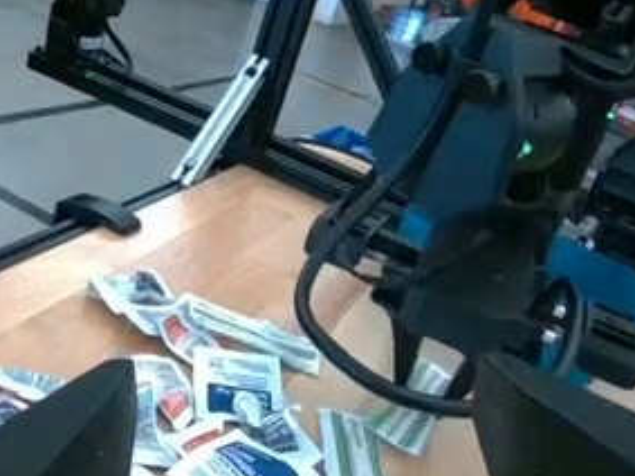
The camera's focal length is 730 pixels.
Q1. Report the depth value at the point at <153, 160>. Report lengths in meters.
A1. 2.911 m

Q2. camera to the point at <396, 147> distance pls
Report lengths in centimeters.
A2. 31.3 cm

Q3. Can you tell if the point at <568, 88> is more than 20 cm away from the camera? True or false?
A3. True

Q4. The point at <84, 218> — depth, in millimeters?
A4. 529 mm

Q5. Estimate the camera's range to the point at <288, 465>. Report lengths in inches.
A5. 13.8 in

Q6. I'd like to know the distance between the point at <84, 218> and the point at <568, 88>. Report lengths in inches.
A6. 13.9 in

